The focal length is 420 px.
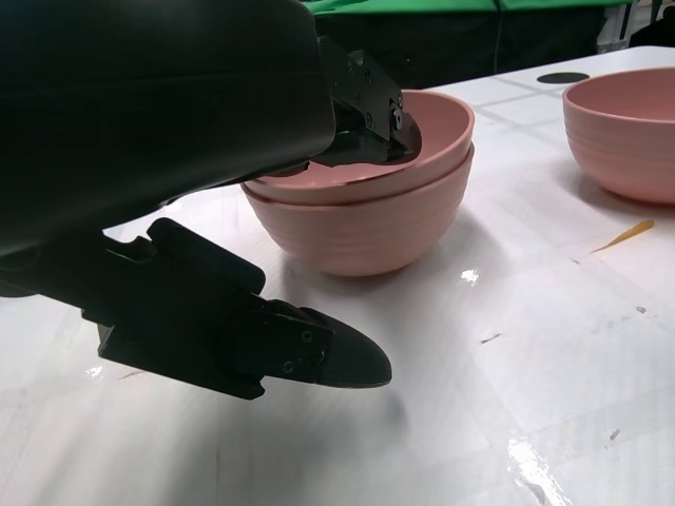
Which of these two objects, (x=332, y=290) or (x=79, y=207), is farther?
(x=332, y=290)

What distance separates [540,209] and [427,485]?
0.19m

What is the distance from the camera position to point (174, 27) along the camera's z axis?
0.199 feet

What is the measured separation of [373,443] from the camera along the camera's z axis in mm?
145

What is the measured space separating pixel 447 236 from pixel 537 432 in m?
0.13

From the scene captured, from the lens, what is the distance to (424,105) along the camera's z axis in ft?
0.80

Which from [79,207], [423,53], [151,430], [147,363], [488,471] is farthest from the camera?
[423,53]

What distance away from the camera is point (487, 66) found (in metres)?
0.88

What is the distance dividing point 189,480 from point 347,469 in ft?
0.18

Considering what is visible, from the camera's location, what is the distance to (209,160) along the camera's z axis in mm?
68

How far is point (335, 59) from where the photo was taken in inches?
4.16

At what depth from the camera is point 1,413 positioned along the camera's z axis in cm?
18.2

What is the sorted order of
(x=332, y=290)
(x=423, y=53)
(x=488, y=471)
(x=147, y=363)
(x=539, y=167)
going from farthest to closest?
(x=423, y=53) > (x=539, y=167) > (x=332, y=290) > (x=488, y=471) > (x=147, y=363)

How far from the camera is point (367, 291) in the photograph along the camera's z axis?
0.22m

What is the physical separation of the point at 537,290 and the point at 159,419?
17.7 centimetres

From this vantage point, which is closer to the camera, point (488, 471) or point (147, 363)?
point (147, 363)

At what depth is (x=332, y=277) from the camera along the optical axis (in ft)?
0.77

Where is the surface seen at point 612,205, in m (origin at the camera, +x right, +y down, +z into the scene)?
(0.165, -0.030, 0.255)

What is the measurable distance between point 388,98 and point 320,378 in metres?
0.09

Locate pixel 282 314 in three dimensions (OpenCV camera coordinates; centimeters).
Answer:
(-1.5, 1.5, 10.5)

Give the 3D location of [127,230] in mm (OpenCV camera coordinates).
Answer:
(-167, -18, 321)

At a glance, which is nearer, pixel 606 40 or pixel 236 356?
pixel 236 356

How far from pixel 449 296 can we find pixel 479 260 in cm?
3.5
